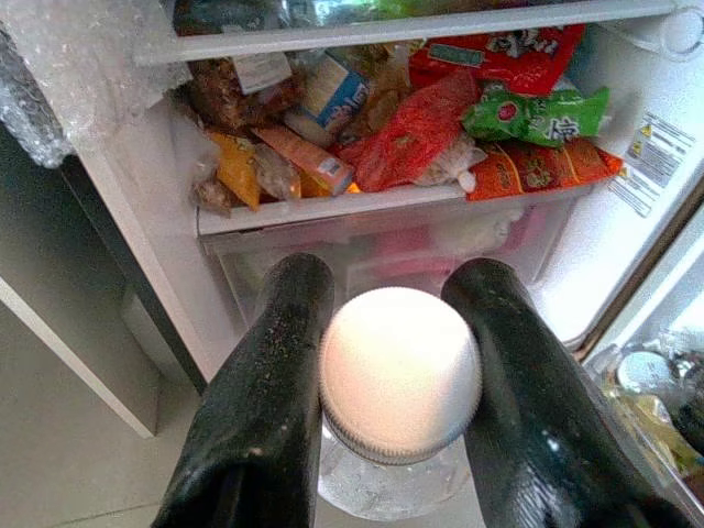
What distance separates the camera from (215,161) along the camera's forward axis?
539mm

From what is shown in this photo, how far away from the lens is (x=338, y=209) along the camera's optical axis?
575 mm

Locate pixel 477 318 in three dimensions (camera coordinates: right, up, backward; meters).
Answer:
(0.021, -0.010, -0.080)

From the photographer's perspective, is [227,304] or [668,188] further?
[227,304]

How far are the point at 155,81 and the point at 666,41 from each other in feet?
1.76

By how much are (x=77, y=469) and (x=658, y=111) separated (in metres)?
0.97

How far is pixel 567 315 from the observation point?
756 millimetres

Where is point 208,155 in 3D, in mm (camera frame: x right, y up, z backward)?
(-178, 125, -532)

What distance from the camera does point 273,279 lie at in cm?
8.9

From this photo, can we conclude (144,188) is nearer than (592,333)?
Yes

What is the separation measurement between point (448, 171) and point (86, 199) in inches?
15.53

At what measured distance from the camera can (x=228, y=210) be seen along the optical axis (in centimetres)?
56.1

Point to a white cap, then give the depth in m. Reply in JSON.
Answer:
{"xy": [397, 369], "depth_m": 0.074}

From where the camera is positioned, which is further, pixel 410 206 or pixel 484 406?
pixel 410 206

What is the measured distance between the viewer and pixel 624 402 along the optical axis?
0.64 metres

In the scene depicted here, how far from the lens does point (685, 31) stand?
46.8 centimetres

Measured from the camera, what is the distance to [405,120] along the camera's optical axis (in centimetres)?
54.7

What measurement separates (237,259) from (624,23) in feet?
1.85
